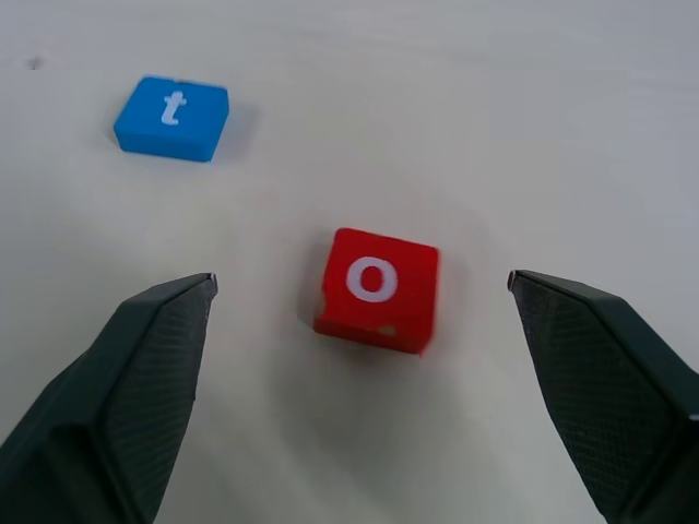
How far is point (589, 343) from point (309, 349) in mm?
72

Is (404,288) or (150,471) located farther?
(404,288)

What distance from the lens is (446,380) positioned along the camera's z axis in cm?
11.9

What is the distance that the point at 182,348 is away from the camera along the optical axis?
8.2cm

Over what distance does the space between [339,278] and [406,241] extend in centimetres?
2.5

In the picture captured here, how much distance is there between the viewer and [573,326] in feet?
0.252

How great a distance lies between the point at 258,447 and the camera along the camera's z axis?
0.108 meters

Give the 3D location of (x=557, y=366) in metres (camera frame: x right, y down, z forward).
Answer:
(0.041, 0.021, 0.082)

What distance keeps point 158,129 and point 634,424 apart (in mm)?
157

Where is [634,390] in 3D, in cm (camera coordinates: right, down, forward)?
(4.3, 1.9, 6.2)

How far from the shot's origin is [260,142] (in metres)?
0.170

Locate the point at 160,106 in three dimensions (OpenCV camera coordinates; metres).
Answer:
(-0.067, -0.056, 0.160)

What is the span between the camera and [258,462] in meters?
0.106

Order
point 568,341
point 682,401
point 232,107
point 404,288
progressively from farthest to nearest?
point 232,107 > point 404,288 > point 568,341 > point 682,401

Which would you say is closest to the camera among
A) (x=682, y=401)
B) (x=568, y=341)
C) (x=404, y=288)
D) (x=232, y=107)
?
(x=682, y=401)

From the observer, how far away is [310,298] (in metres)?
0.130

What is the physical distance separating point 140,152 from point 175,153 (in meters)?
0.014

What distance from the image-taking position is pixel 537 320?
0.299 ft

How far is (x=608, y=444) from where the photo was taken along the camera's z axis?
68mm

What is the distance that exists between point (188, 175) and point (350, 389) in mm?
97

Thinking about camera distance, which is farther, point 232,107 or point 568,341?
point 232,107

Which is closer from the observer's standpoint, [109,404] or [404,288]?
[109,404]

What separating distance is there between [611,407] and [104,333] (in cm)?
8.0
